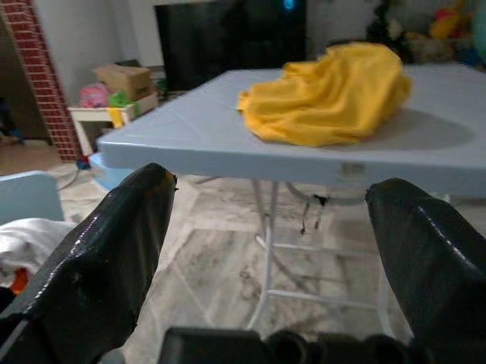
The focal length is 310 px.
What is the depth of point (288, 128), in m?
0.434
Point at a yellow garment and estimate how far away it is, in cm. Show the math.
Position in the image: (332, 100)
Edge pixels: (250, 130), (401, 73)
Span in the image = √((401 - 250)² + (130 - 73)²) = 161 px
Physical span ≈ 22.4 cm
Depth = focal length · physical span / span in the image = 310 · 22.4 / 161 = 43.1 cm
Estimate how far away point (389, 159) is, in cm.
38.3
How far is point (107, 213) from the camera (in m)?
0.067
